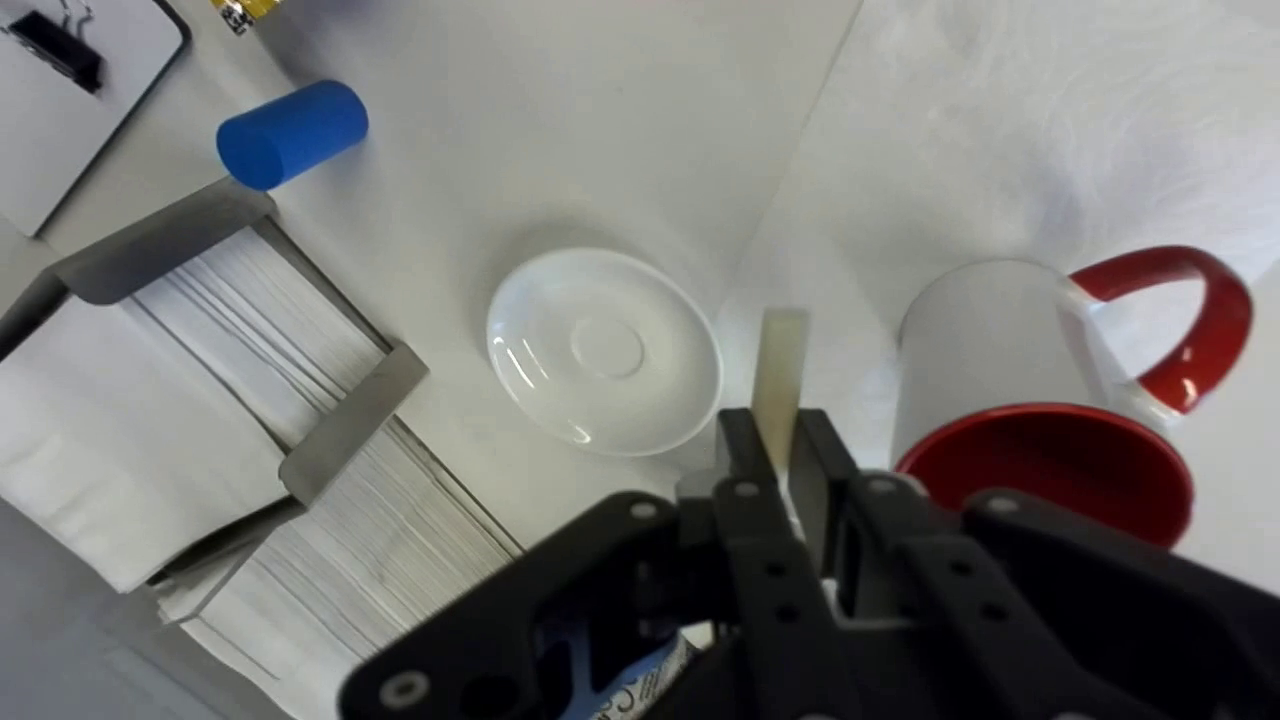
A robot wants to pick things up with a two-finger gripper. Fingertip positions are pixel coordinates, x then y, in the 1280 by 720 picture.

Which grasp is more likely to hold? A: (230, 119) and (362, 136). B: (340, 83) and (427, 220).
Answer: A

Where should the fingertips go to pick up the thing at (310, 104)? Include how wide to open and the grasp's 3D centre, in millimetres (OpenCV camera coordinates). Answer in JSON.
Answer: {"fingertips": [[258, 73], [332, 187]], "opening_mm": 51, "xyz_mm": [-147, -98, 310]}

